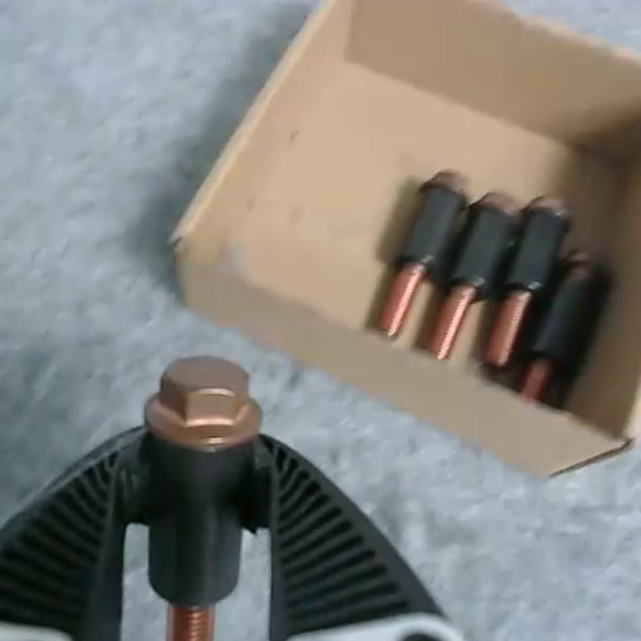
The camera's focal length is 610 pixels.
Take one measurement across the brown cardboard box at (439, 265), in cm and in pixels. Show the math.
Actual size ≈ 16.1 cm
Edges: (377, 395), (553, 28)
Apparent size = √((553 - 377)² + (395 - 28)²) = 407 px
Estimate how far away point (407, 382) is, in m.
0.20
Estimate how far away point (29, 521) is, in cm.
8.9
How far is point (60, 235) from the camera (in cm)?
25.5
